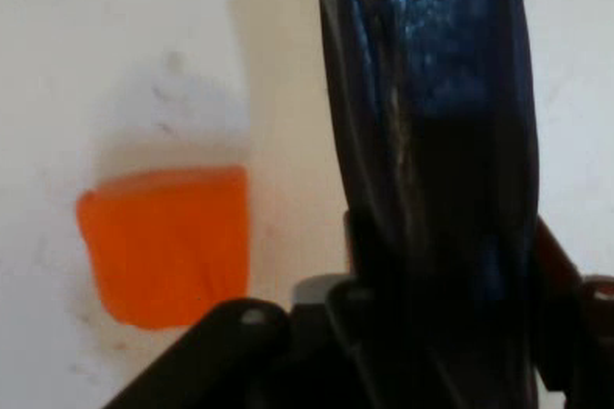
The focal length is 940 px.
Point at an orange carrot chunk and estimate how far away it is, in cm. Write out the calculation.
Pixel: (162, 232)
Endpoints: (90, 256), (248, 240)
Span in pixels = sqrt((248 - 90)^2 + (256 - 240)^2) = 159 px
Actual span ≈ 5.3 cm
Distance from the camera = focal length * actual span / span in pixels = 940 * 5.3 / 159 = 31.3 cm
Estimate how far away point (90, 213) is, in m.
0.313
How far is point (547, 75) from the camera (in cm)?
34.8
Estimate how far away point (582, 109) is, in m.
0.346
